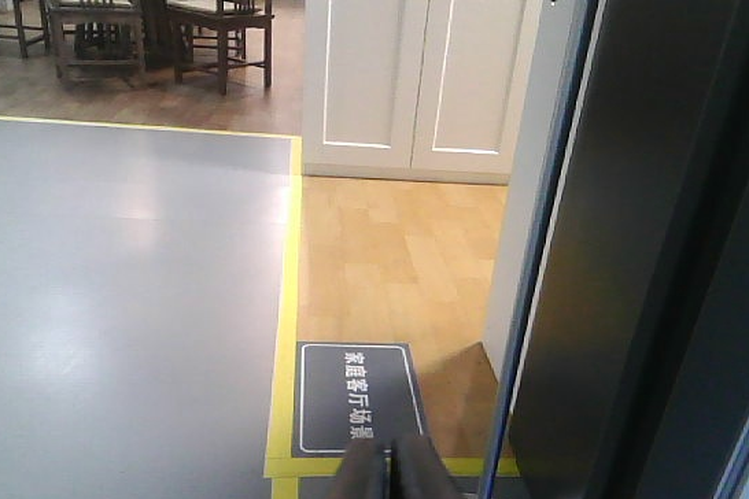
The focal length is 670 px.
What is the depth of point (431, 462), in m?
0.099
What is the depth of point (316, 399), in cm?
164.0
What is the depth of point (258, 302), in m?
2.038
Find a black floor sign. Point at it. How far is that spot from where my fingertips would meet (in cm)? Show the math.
Where the fingertips would meet: at (387, 468), depth ≈ 12.0 cm
Black floor sign: at (357, 391), depth ≈ 168.2 cm
Ahead = object depth − fingertip depth = 168.2 − 12.0 = 156.2 cm
Right of the fingertips ≈ -7.2 cm
Down from the fingertips ≈ 19.7 cm
Total distance = √(ahead² + right² + down²) = √(156.2² + (-7.2)² + 19.7²) = 157.6 cm
